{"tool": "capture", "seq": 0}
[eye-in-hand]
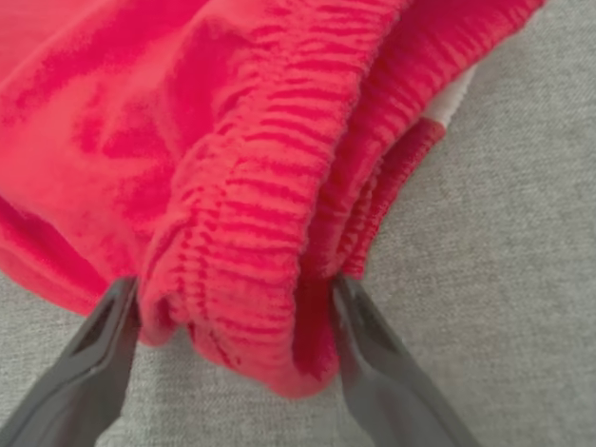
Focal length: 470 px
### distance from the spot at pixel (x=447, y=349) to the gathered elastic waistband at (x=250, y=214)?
53 millimeters.

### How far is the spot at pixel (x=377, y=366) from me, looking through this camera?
79 millimeters.

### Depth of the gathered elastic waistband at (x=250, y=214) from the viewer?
80 millimeters.

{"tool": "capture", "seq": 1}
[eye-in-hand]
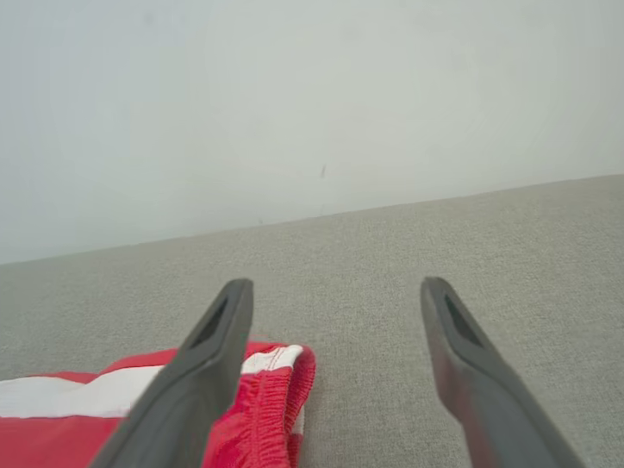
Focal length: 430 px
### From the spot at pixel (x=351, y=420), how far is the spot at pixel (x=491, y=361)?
199 millimeters.

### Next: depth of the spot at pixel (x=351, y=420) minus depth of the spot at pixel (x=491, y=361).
178 millimeters.

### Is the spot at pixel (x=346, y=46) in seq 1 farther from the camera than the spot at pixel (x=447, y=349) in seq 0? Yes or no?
Yes.

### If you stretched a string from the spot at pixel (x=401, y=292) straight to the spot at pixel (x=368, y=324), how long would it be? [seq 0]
22 millimeters.

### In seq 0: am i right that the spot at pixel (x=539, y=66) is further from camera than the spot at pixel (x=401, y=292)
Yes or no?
Yes.

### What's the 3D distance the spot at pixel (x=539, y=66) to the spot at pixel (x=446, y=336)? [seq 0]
77 millimeters.

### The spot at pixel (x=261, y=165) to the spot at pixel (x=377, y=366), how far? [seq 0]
39 millimeters.

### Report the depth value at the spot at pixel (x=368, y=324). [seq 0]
89 millimeters.

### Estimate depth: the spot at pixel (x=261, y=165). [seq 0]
80 millimeters.

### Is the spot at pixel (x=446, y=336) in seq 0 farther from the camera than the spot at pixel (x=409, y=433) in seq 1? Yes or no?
No.

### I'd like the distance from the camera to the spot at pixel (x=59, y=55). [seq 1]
592 millimeters.

